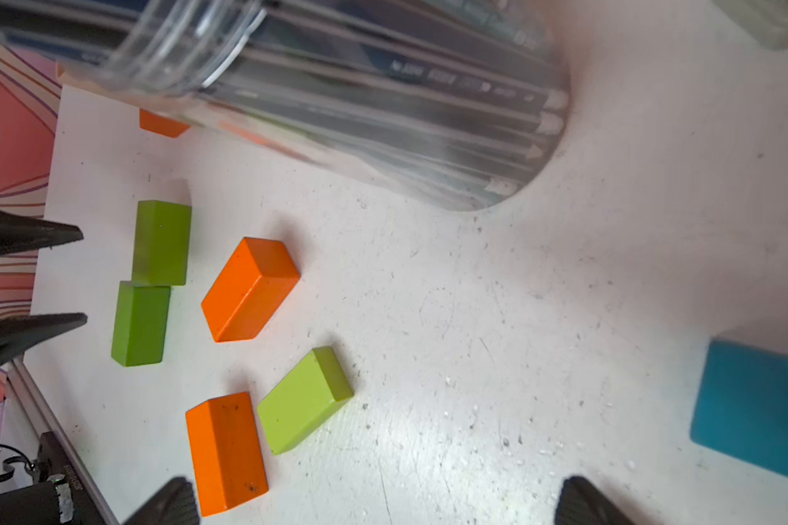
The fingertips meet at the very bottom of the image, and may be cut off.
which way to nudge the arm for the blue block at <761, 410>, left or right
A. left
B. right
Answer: B
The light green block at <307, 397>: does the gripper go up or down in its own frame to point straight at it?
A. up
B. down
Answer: B
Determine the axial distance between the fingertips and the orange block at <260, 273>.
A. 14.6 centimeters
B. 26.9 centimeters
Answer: A
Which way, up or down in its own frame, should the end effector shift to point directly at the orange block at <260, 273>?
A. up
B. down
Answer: B
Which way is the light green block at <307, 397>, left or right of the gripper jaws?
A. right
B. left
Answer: B
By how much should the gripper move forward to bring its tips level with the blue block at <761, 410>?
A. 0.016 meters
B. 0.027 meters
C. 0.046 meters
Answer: B
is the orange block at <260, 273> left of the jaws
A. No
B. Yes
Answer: B
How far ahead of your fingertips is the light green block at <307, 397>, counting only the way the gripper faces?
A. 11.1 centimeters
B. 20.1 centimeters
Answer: A
